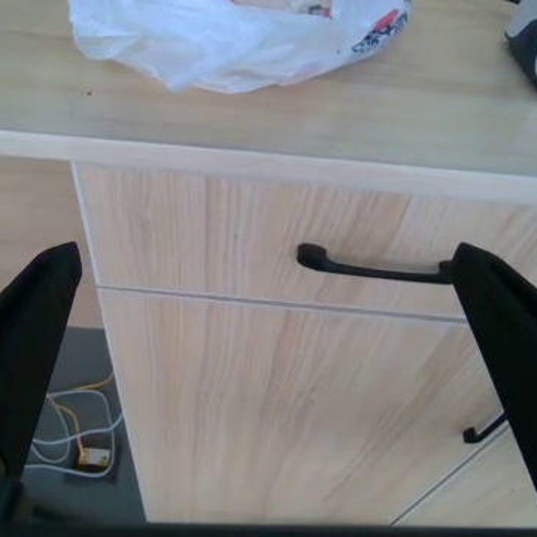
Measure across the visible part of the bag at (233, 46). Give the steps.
Physical size ≈ 20.7 cm
Opposite edges: (78, 46), (384, 46)
Apparent size = 384 - 78 = 306 px
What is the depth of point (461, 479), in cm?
64.4
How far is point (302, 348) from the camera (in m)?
0.449
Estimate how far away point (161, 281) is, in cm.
39.6
